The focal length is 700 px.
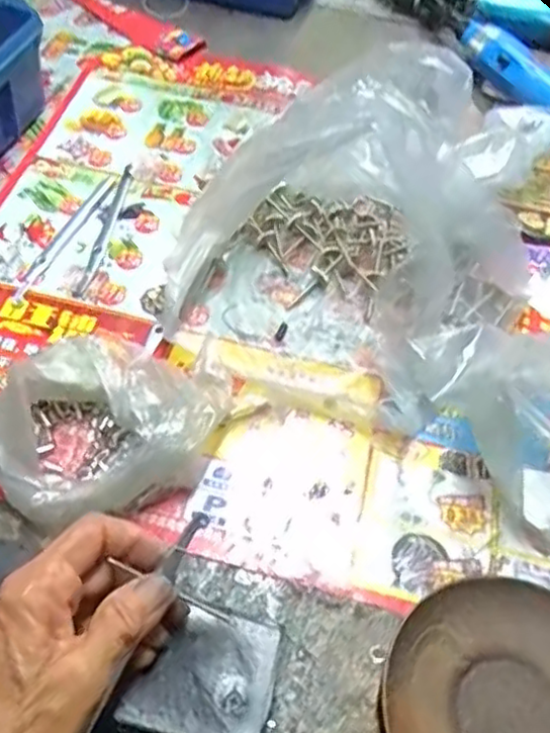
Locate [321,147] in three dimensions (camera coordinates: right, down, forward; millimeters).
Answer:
(23, -112, 358)

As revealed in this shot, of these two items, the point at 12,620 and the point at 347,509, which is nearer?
the point at 12,620

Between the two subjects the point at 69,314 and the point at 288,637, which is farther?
the point at 69,314

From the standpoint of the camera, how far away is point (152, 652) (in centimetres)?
30.6

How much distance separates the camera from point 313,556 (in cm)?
36.5

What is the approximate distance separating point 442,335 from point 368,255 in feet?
0.316

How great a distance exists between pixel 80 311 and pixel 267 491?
16.6 centimetres

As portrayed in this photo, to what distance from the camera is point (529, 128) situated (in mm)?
491

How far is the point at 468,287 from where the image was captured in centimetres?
45.0

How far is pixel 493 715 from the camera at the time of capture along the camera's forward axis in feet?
1.066

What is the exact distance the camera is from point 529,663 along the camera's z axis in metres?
0.338

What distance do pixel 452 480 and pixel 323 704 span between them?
0.137 meters

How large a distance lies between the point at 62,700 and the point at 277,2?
0.605m

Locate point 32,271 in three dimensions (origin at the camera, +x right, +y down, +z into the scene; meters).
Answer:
(-0.159, -0.062, 0.452)

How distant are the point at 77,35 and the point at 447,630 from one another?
0.562 meters

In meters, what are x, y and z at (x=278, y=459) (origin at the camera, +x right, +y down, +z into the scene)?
(0.002, 0.052, 0.394)

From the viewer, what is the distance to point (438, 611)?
34.3cm

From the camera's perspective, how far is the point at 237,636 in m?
0.324

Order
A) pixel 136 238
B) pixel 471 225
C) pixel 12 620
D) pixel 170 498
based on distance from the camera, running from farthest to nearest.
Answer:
1. pixel 136 238
2. pixel 471 225
3. pixel 170 498
4. pixel 12 620

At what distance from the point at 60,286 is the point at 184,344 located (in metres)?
0.094

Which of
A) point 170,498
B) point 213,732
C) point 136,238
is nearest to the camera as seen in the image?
point 213,732

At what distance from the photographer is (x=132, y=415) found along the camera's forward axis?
1.174 ft

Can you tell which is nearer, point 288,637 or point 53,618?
point 53,618
